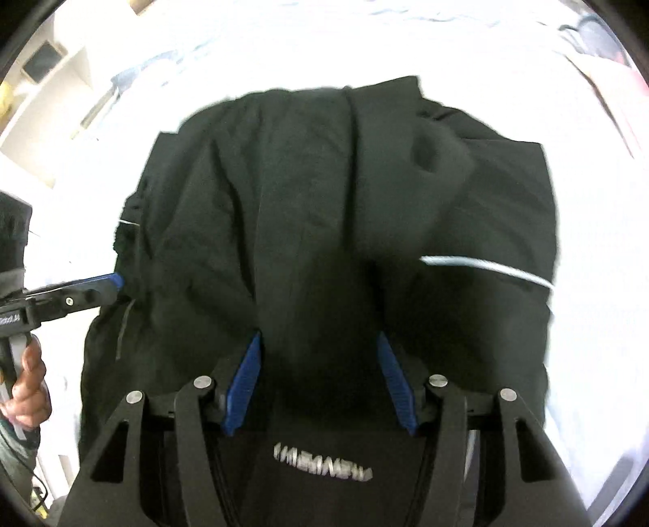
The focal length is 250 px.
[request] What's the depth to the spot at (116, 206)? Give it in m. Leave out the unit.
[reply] 0.321
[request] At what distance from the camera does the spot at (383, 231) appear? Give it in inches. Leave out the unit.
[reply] 5.7
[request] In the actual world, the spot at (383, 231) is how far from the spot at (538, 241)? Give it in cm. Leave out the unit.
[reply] 13.6
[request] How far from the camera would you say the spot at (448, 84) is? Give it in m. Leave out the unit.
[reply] 0.247
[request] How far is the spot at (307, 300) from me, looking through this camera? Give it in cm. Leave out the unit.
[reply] 14.0
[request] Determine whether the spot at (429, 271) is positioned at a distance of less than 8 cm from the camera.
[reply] no
